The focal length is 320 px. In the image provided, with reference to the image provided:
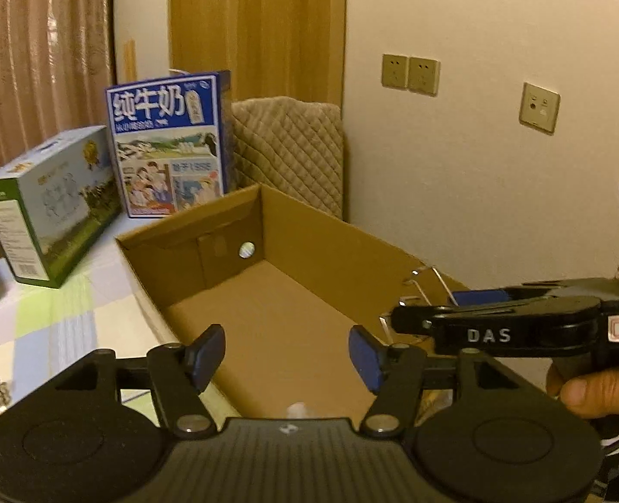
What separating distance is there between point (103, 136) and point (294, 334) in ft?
1.735

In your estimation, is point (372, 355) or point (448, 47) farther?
point (448, 47)

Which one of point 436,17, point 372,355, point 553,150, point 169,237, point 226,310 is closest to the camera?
point 372,355

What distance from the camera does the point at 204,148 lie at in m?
0.529

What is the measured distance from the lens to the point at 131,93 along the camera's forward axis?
460mm

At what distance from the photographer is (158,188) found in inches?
22.37

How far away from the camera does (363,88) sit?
815mm

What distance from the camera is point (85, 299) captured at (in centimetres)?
40.2

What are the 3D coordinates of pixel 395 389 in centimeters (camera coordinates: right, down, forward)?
(2.2, 3.5, 7.5)

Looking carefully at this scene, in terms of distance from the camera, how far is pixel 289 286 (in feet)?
1.502

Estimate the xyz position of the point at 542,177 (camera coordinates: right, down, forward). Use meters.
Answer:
(0.496, -0.155, 0.539)

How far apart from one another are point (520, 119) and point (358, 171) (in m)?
0.517

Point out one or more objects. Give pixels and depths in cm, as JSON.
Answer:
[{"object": "green-and-white carton", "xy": [51, 202], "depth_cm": 38.6}, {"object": "open brown cardboard box", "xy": [297, 254], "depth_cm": 43.9}, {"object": "blue milk carton", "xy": [167, 146], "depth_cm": 52.2}]

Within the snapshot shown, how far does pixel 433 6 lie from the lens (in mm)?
554

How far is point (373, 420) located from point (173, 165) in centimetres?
58.3

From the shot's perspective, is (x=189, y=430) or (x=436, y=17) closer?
(x=189, y=430)

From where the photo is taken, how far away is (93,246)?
0.516 metres

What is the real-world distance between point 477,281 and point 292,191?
1.762 ft
